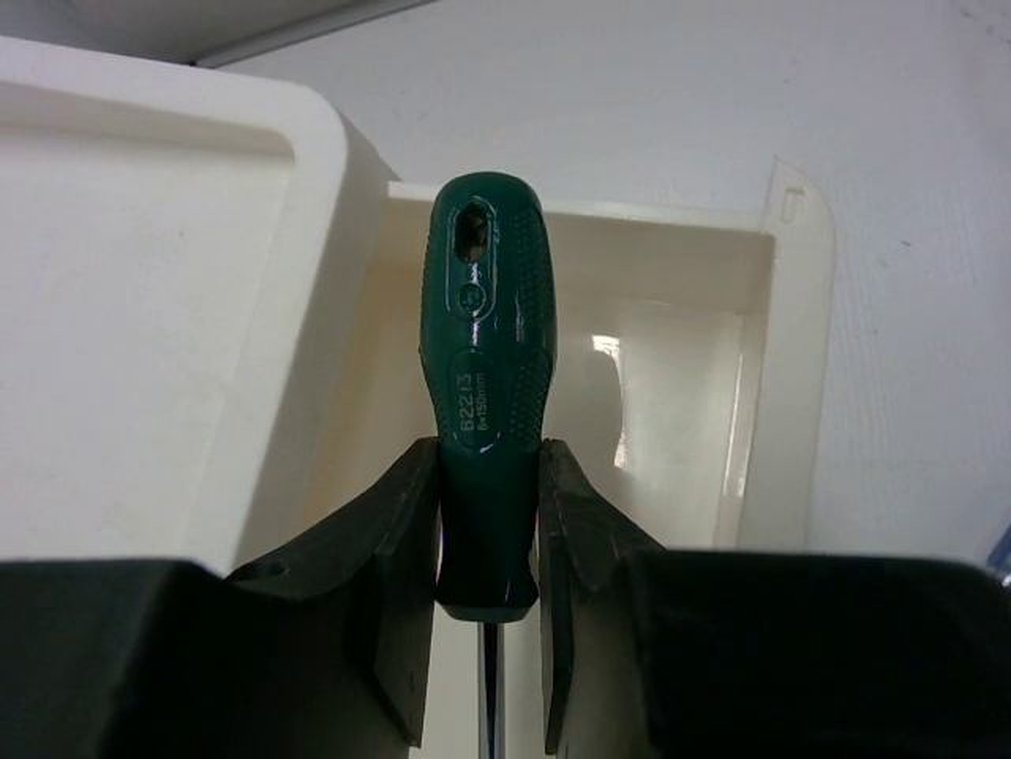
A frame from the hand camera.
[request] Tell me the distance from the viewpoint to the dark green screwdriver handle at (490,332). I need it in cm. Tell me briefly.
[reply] The z-distance from the camera to the dark green screwdriver handle at (490,332) is 12.6 cm.
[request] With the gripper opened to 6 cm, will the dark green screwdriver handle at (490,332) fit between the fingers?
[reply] Yep.
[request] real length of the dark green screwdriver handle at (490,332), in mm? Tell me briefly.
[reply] The actual length of the dark green screwdriver handle at (490,332) is close to 94 mm.
